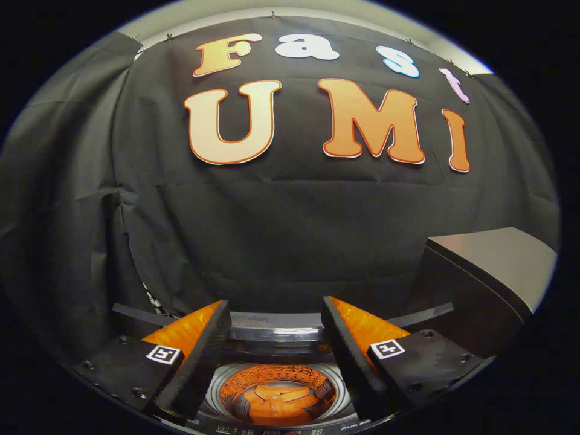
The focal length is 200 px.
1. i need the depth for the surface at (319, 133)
548 millimeters
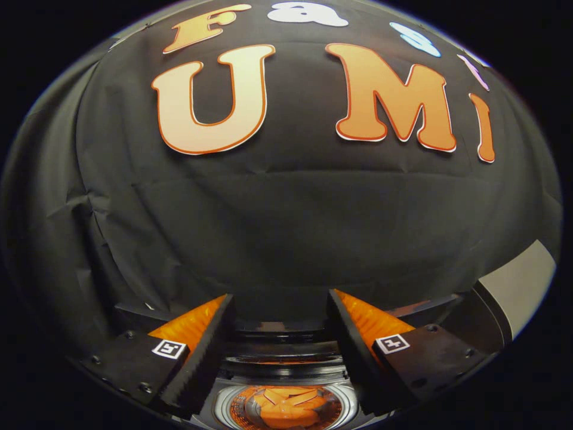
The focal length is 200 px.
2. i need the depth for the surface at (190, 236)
526 millimeters
